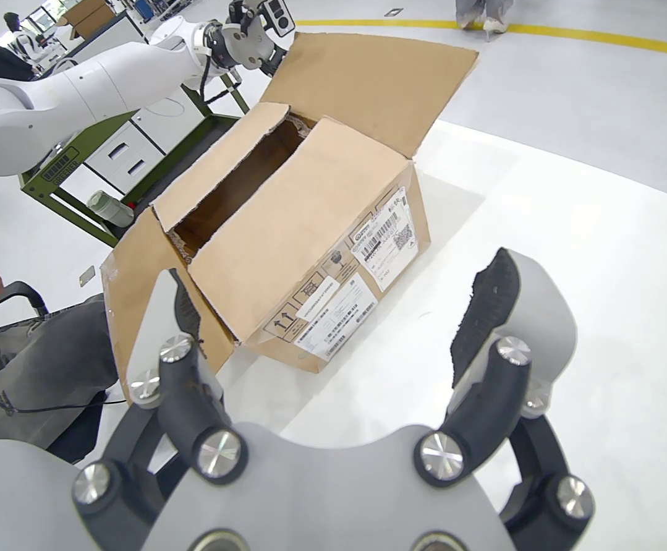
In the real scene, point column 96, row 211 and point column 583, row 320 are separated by 1.34 m, point to point.
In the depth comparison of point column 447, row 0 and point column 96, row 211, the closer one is point column 96, row 211.
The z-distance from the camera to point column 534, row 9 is 1.46 m.
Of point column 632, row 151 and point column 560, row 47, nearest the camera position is point column 632, row 151.
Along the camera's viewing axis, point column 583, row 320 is 0.30 m out.
